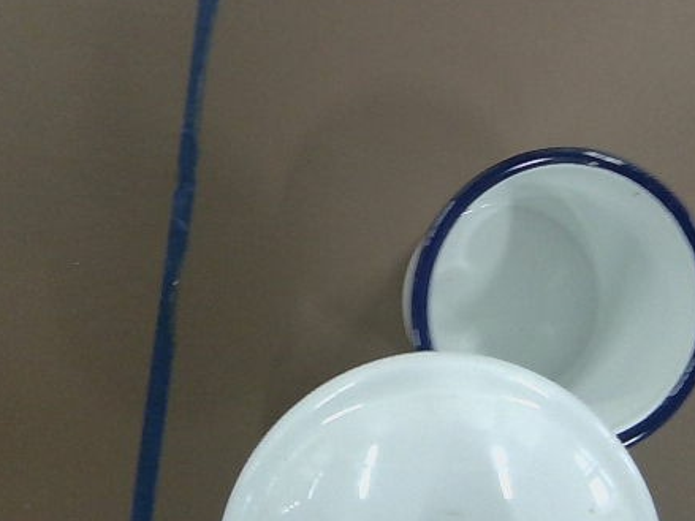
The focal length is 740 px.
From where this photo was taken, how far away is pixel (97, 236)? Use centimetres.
About 35.2 cm
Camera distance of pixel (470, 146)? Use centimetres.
About 35.7 cm
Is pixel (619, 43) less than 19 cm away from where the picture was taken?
No
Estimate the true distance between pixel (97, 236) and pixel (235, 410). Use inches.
About 4.1 in
